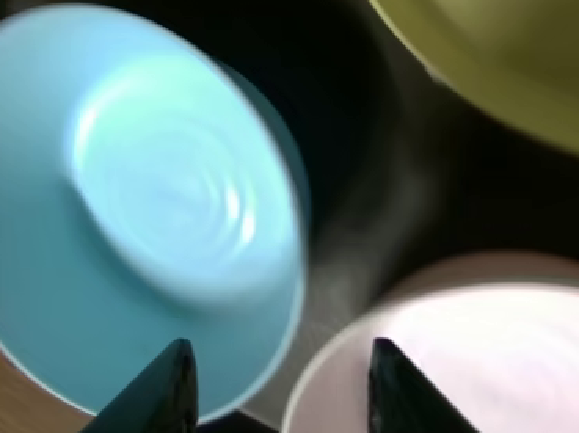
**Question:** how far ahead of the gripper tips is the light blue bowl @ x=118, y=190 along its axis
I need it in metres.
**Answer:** 0.101

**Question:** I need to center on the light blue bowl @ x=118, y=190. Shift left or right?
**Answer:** left

